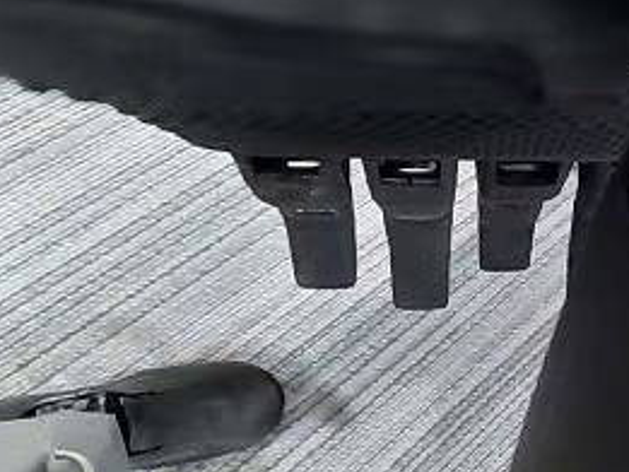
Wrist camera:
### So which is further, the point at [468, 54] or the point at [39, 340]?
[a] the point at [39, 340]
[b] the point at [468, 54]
a

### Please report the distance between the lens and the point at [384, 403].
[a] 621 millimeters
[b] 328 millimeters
a

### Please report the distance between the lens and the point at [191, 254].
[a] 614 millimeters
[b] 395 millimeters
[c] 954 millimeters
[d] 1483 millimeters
a

